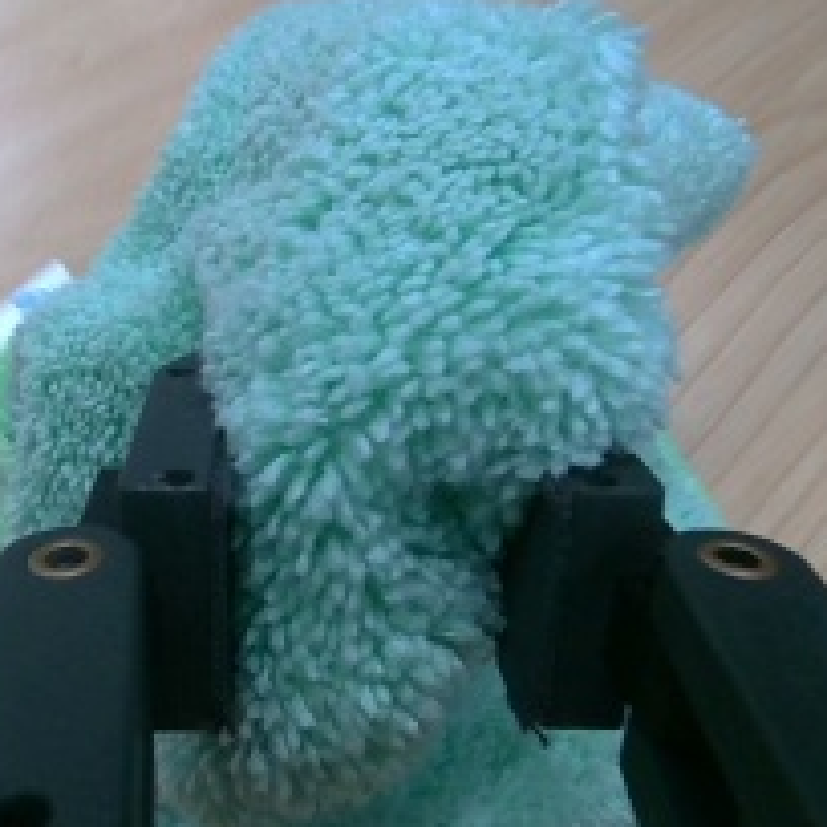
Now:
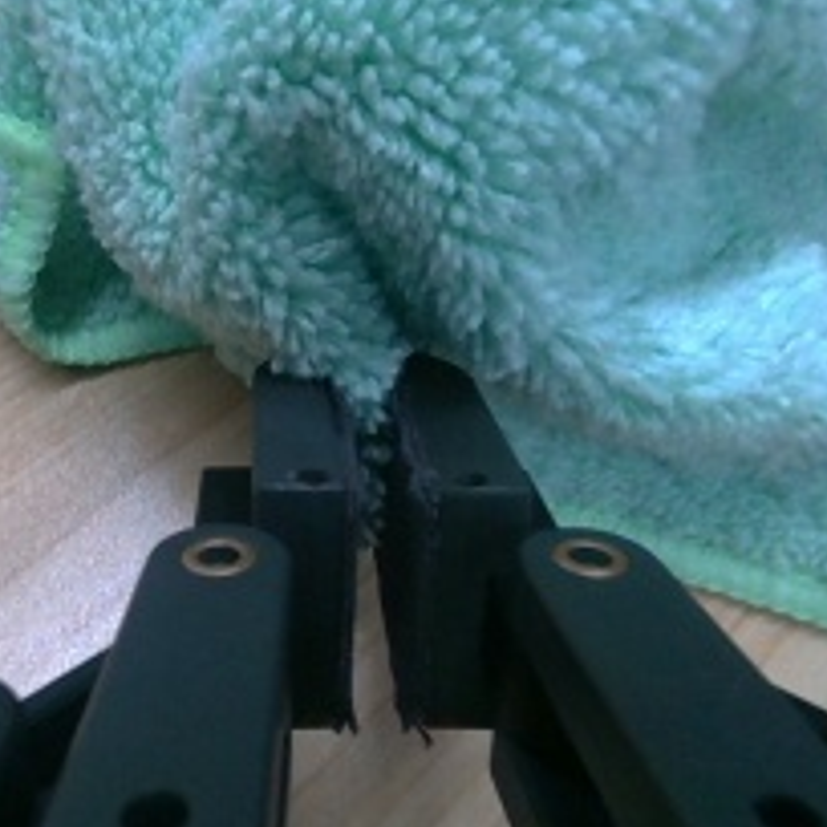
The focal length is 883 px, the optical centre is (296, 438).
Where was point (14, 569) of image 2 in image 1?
out of view
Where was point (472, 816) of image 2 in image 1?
out of view
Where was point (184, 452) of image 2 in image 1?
hidden
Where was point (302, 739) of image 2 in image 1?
on the gripper
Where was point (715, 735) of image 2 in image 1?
on the gripper
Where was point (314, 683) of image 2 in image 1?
on the gripper
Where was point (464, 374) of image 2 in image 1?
moved
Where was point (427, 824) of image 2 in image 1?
out of view
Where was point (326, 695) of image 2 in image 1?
on the gripper
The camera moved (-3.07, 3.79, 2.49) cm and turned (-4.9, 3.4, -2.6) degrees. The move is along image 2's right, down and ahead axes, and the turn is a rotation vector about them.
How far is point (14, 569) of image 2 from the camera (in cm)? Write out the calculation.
Same point in image 1: out of view, so can't triangulate
Estimated depth ≈ 11.3 cm
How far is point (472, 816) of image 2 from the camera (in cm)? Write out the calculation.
Same point in image 1: out of view, so can't triangulate
Estimated depth ≈ 10.4 cm
